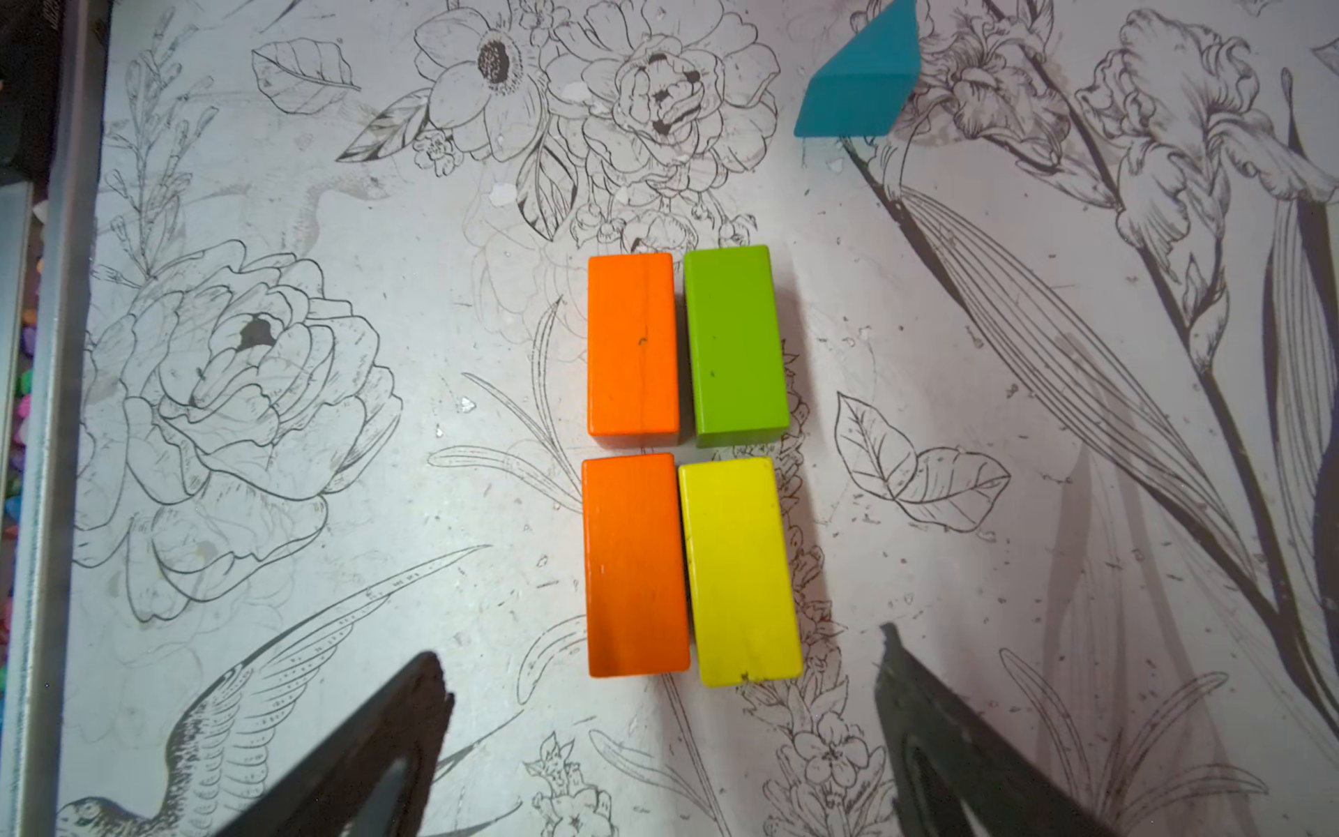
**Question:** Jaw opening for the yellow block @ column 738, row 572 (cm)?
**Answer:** About 3.0 cm

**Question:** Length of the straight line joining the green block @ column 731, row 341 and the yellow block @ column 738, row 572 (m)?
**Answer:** About 0.068 m

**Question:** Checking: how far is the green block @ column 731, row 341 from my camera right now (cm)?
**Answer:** About 15.6 cm

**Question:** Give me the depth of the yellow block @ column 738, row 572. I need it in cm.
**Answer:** About 14.1 cm

